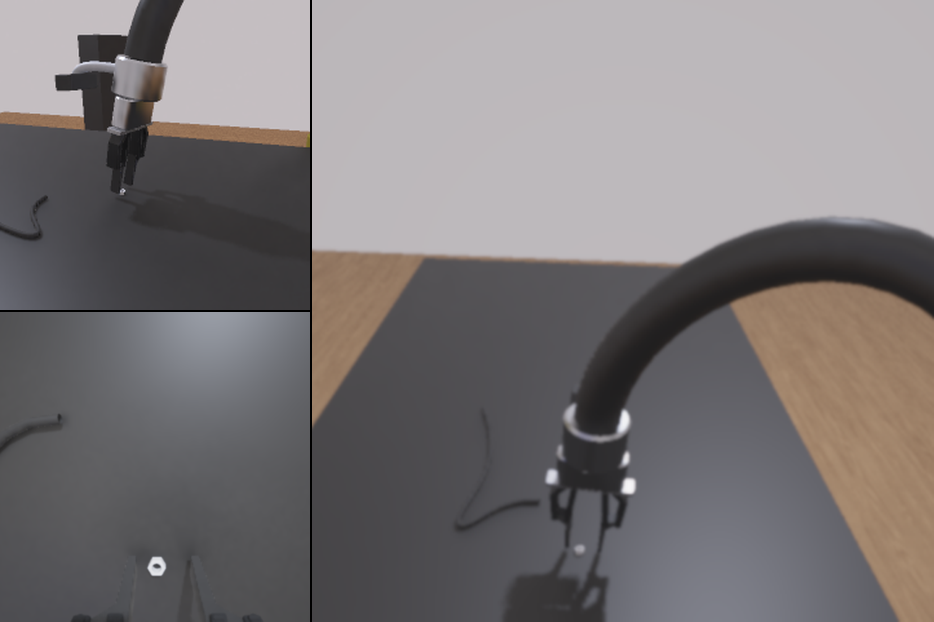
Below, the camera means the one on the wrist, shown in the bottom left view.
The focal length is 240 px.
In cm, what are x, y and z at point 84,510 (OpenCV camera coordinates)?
(-4.7, 2.9, 15.7)

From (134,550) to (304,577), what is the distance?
110 millimetres

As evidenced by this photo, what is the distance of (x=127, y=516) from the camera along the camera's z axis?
15.5cm

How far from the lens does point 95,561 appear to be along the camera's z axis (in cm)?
15.8

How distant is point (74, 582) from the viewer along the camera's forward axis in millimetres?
160

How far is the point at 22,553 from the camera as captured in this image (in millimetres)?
161

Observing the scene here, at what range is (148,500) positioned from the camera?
6.04 inches

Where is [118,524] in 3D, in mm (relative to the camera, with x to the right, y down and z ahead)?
(-24, 37, 156)

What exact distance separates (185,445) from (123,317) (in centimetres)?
8.8

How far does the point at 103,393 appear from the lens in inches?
5.93

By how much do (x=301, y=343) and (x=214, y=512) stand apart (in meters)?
0.115

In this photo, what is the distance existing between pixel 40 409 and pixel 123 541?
10.2 cm

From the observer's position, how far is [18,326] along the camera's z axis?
0.151 metres

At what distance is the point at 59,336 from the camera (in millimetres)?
150

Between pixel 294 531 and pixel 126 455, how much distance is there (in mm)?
117

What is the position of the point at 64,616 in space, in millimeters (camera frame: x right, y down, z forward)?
(-62, 103, 162)

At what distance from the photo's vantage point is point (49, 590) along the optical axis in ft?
0.531
